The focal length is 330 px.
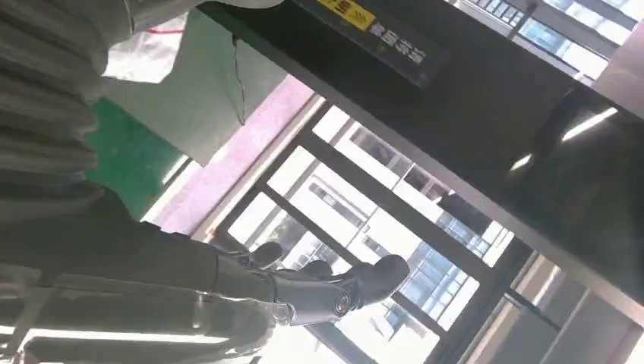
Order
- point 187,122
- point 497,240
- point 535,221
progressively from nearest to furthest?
point 535,221 → point 187,122 → point 497,240

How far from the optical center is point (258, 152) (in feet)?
9.457

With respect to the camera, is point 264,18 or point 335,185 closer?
point 264,18

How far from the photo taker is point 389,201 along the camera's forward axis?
2.791 metres

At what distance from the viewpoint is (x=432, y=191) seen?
2.761m

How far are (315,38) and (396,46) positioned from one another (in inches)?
3.15

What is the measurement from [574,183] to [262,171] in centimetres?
273.1

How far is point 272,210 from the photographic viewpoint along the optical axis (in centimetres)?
291.6

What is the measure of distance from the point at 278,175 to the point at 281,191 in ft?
0.502

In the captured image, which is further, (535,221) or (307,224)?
(307,224)

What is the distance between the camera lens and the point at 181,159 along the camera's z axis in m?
0.671

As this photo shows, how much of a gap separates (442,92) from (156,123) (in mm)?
434

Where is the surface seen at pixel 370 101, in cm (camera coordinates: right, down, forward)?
(4.5, -7.8, 30.8)

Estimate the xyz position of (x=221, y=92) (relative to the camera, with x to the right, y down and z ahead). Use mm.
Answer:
(-187, -170, 607)

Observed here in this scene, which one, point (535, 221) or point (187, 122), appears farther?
point (187, 122)

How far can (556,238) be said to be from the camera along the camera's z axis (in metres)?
0.275

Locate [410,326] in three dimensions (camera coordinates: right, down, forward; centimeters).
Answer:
(61.5, 99.6, 228.7)

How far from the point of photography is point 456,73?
12.11 inches

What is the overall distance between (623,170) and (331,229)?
2578 mm

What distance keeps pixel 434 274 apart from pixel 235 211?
1.752 m

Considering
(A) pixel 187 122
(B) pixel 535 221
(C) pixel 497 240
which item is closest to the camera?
(B) pixel 535 221

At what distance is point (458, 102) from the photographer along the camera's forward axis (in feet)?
0.988

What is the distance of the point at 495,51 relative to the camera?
31.0cm
